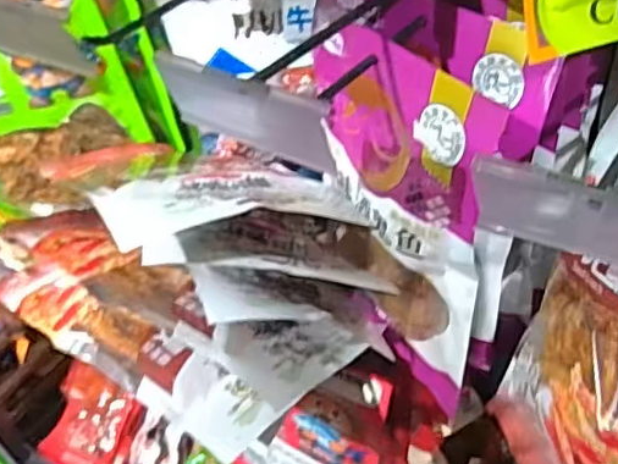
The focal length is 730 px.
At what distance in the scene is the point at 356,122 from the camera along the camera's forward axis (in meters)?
0.490

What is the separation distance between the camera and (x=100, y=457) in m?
1.161

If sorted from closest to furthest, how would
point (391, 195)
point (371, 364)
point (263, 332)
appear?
point (391, 195), point (263, 332), point (371, 364)

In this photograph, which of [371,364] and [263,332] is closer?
[263,332]

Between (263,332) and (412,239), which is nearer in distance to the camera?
(412,239)

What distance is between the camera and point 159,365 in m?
0.561

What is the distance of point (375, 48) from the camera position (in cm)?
42.5

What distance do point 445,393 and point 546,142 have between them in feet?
0.685

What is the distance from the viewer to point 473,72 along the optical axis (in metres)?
0.446

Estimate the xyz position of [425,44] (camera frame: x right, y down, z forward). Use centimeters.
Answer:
(7.6, -12.2, 46.5)

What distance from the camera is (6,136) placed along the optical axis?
26.09 inches

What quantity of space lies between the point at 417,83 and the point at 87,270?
0.923ft

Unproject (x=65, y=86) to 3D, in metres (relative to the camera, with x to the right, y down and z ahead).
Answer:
(-0.196, -0.120, 0.626)

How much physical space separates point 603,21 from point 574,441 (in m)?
0.230

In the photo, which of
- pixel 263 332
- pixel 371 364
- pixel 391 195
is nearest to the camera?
pixel 391 195

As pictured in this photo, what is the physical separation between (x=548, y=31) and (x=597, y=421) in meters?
0.215

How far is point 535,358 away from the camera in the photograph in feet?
1.467

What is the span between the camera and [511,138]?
1.450 feet

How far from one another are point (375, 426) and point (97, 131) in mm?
356

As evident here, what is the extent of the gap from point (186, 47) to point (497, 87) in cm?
28.5

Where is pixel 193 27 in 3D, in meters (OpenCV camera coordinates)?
(-0.091, -0.166, 0.604)

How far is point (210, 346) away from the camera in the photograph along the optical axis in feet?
1.624

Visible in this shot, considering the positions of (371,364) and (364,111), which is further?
(371,364)
